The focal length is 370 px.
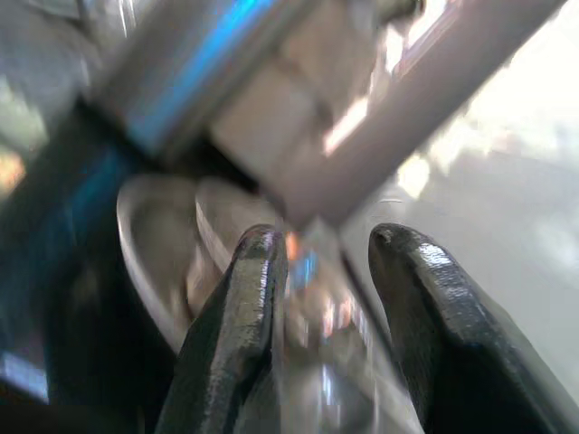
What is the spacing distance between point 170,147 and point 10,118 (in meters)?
0.126

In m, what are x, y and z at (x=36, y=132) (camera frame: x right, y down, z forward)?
(-0.182, -0.058, 0.258)

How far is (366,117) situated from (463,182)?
0.167 m

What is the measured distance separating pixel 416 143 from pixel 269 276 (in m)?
0.518

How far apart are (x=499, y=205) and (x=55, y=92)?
0.439 metres

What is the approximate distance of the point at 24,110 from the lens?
269mm

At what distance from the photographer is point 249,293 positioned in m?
0.065

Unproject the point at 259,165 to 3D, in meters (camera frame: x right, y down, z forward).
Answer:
(-0.041, -0.068, 0.515)

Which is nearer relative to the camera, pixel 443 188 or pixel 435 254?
pixel 435 254

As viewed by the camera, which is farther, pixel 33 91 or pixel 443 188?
pixel 443 188

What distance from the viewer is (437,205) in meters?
0.432

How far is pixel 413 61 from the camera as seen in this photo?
19.67 inches

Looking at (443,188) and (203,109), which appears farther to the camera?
(443,188)

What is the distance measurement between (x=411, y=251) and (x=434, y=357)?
0.86 inches

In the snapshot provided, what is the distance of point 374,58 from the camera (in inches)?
19.51

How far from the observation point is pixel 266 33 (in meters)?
0.327

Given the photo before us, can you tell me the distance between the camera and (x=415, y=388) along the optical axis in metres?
0.072

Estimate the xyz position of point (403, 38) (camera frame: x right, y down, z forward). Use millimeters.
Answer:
(160, -240, 490)

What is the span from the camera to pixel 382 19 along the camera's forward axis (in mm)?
477

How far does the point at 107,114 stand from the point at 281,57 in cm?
23.2

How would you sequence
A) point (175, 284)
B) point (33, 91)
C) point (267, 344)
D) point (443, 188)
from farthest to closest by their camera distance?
point (443, 188) → point (33, 91) → point (175, 284) → point (267, 344)

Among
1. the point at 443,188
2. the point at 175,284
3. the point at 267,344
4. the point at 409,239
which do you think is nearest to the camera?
the point at 267,344

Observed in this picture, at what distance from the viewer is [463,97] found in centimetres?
51.3
